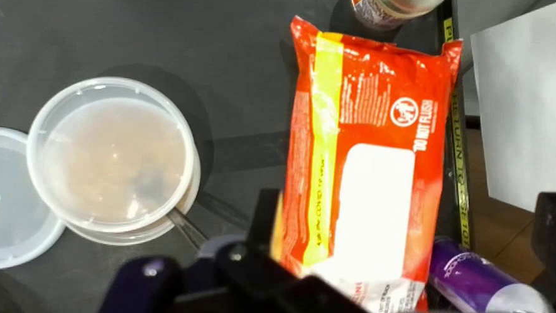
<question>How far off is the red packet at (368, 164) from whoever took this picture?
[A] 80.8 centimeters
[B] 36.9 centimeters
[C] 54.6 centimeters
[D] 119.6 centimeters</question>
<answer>[B]</answer>
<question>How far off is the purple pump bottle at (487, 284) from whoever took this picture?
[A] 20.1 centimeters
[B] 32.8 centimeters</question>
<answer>[B]</answer>
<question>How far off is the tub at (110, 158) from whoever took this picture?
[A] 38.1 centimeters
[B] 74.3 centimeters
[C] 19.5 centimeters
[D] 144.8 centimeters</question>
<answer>[A]</answer>
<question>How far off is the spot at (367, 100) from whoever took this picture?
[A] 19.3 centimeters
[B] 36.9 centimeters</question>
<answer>[B]</answer>
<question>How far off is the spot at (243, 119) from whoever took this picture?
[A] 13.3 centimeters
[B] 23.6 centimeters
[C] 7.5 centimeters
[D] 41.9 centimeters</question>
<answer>[D]</answer>
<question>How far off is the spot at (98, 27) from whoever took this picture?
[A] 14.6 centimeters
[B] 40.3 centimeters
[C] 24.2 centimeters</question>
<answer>[B]</answer>
